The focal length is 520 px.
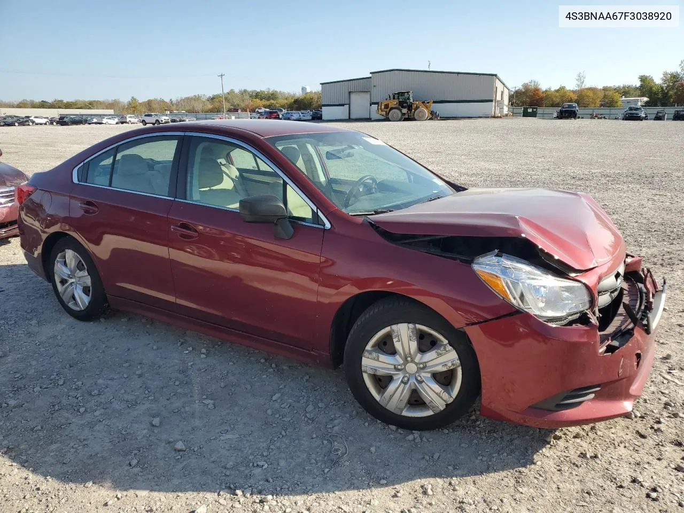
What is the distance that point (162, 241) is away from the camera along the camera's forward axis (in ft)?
12.2

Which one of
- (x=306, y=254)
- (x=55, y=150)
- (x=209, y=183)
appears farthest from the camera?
(x=55, y=150)

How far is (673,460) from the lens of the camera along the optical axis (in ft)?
8.68

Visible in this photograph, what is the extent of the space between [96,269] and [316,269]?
2211 millimetres

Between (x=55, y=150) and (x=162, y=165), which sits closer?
(x=162, y=165)

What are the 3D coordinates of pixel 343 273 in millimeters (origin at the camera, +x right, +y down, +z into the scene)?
(11, 99, 2951)

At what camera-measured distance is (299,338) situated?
10.7 ft

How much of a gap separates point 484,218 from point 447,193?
116 centimetres

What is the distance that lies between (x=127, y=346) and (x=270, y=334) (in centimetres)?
142

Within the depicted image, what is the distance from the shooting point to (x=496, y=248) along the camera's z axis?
2.72m

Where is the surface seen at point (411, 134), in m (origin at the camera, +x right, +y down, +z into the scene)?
(3.99, -6.96, 29.66)

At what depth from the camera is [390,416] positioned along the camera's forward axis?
9.65 feet

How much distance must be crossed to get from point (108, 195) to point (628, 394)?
12.5ft

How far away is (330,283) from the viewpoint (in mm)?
3012

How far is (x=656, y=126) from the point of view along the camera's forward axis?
37.2 metres

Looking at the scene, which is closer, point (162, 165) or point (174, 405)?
point (174, 405)

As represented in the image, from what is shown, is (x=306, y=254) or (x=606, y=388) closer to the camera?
(x=606, y=388)

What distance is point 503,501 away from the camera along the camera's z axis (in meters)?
2.42

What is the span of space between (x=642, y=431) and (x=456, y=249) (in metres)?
1.47

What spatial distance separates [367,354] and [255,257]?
95 cm

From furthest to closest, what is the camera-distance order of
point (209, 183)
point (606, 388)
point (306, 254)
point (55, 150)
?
point (55, 150) > point (209, 183) > point (306, 254) > point (606, 388)

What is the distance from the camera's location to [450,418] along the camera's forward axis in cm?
282

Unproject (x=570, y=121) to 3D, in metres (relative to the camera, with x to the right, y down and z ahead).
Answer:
(20.58, -12.13, 46.56)
